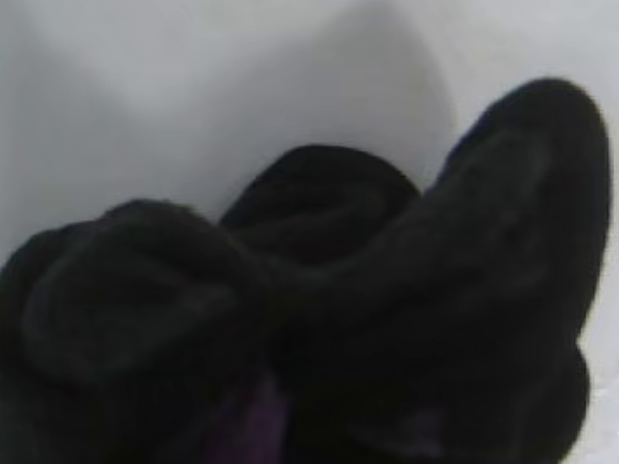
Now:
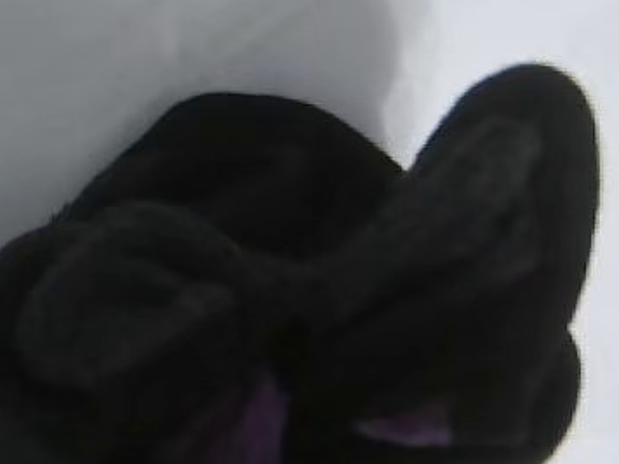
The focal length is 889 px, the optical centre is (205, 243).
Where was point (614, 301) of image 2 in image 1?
out of view
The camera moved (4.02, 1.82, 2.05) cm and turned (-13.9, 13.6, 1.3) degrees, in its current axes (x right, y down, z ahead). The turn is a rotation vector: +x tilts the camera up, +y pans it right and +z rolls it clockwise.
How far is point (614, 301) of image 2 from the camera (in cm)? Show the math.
Same point in image 1: out of view, so can't triangulate
Estimated depth ~ 18.4 cm
